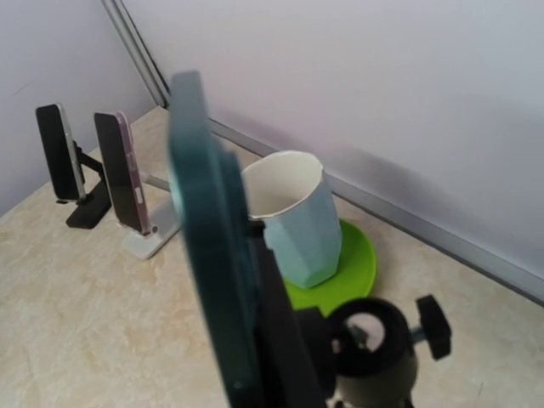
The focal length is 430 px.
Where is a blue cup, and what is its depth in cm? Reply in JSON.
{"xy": [287, 190], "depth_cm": 40.0}
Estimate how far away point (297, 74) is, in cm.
45.8
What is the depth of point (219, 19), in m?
0.519
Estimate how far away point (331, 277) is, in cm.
40.3
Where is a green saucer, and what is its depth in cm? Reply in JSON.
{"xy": [352, 282], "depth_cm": 38.8}
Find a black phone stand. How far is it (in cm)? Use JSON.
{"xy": [91, 208], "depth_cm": 65.8}
